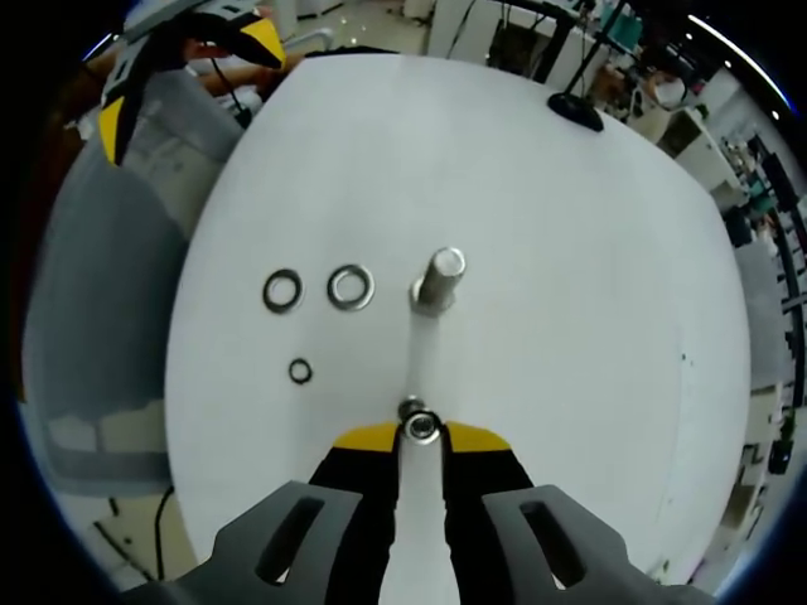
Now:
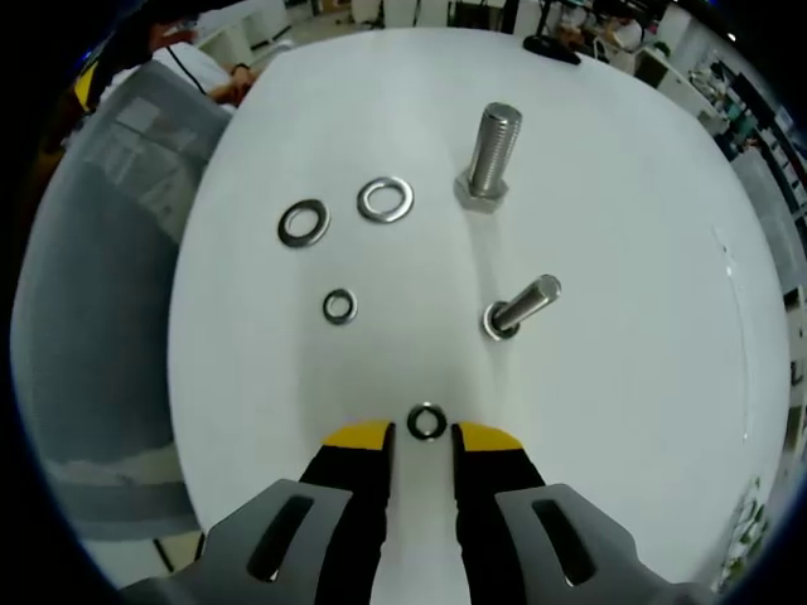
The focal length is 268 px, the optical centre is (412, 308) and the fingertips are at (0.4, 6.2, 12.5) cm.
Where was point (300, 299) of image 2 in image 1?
[273, 357]
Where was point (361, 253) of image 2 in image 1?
[323, 333]
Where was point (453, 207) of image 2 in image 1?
[404, 306]
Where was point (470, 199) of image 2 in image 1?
[418, 306]
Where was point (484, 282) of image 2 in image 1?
[411, 381]
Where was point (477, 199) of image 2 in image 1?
[424, 307]
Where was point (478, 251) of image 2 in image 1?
[414, 352]
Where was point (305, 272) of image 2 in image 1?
[279, 337]
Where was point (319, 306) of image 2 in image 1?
[286, 367]
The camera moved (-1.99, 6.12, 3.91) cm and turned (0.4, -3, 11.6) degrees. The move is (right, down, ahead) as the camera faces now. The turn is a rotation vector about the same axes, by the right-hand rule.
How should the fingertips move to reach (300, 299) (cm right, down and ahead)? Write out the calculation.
Match in image 1: (273, 357)
Lens distortion: too large to triangulate
Estimated depth ≈ 14.0 cm
Right of the camera ≈ -6.2 cm
Down from the camera ≈ -0.5 cm
From the fingertips = (right, down, depth) − fingertips = (-6.2, -0.5, 14.0) − (0.4, 6.2, 12.5) = (-6.6, -6.7, 1.5) cm
Would closing now pinch that exact spot? no
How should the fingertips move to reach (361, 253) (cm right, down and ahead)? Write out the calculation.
Match in image 1: (323, 333)
Lens distortion: small
Corrected for the turn = (323, 333) rotated by (-0.4, 3, -11.6) degrees = (345, 350)
Disparity in y = 350 − 253 = 97 px
Pixels from centre = 350 − 308 = 42 px
Depth = (focal length × move down − pixels from centre × move ahead) / disparity = (268 × 6.12 − 42 × 3.91) / 97 = (1640.16 − 164.22) / 97 = 1475.94 / 97 = 15.2 cm
Right of the camera = (x − centre x) × depth / focal length = (361 − 412) × 15.2 / 268 = -2.9 cm
Down from the camera = (y − centre y) × depth / focal length = (253 − 308) × 15.2 / 268 = -3.1 cm
From the fingertips = (right, down, depth) − fingertips = (-2.9, -3.1, 15.2) − (0.4, 6.2, 12.5) = (-3.3, -9.3, 2.7) cm
Would closing now pinch that exact spot? no
